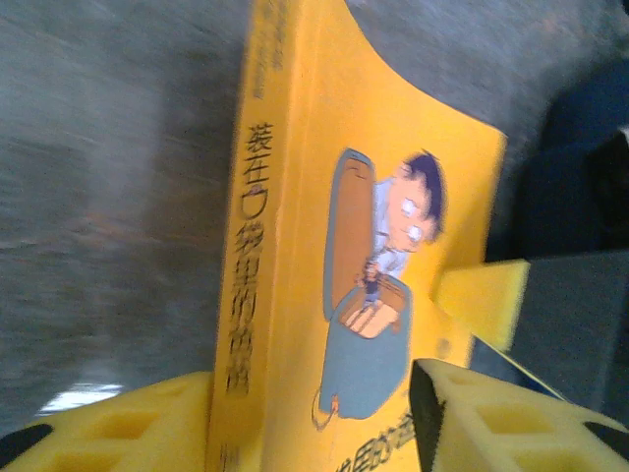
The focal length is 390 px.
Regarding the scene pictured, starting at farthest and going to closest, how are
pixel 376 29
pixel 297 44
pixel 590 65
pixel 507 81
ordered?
pixel 590 65 > pixel 507 81 > pixel 376 29 > pixel 297 44

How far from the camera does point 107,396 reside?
0.366 ft

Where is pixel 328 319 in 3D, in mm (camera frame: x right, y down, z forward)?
(6, 27, 125)

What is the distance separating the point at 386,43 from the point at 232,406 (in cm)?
14.7

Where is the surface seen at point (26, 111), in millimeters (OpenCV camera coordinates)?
(-69, -31, 93)

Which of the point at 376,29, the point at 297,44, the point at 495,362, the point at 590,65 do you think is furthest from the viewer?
the point at 590,65

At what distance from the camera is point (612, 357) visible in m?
0.130

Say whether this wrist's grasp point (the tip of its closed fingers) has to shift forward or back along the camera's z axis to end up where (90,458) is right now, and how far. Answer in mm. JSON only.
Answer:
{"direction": "back", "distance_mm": 35}

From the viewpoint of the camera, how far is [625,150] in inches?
6.95

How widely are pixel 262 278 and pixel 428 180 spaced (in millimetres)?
101

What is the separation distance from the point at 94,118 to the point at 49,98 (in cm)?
1.0

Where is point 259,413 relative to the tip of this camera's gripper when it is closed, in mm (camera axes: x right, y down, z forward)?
(-12, 2, -14)

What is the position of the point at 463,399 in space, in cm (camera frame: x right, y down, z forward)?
(2.8, 3.0, 7.0)

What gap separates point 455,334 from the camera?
189mm

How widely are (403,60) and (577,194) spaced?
123mm

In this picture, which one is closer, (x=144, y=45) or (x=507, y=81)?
(x=144, y=45)

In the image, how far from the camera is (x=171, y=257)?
0.118 m

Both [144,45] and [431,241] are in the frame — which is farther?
[431,241]

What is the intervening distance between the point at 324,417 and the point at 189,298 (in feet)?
0.195

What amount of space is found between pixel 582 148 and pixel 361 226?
0.165m

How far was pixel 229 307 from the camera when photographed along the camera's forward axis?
83mm

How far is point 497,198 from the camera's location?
8.70 inches

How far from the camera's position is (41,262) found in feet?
0.323

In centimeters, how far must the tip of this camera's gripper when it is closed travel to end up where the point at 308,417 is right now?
3.2

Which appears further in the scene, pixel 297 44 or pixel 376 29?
pixel 376 29

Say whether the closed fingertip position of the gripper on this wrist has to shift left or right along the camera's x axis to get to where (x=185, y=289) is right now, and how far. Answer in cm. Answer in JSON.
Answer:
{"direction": "left", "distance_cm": 4.0}

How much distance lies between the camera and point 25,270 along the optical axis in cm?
9.7
